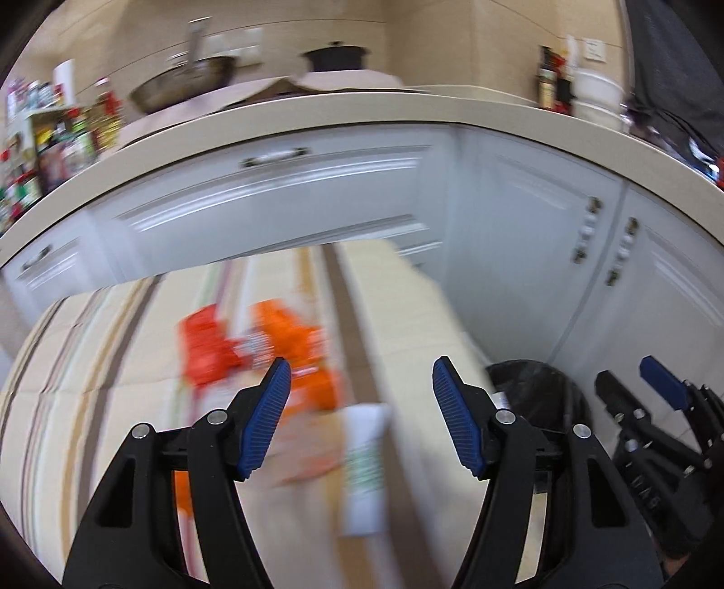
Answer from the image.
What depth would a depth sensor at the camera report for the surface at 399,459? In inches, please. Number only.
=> 6.5
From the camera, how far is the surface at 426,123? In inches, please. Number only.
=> 20.0
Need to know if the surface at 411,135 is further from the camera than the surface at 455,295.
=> nope
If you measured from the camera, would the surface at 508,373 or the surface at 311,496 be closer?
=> surface at 311,496
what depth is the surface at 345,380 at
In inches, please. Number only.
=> 8.7
